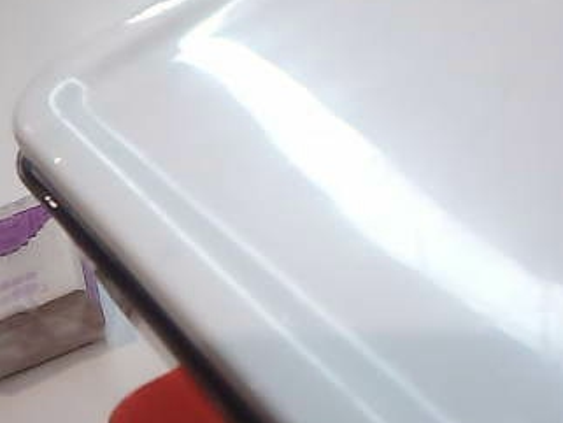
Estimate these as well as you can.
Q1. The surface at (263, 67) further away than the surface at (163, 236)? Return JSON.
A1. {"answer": true}

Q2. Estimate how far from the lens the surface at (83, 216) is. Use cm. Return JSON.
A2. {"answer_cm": 12.5}

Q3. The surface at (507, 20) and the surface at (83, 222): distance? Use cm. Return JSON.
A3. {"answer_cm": 7.6}

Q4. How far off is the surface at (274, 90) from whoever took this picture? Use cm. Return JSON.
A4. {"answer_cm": 13.2}

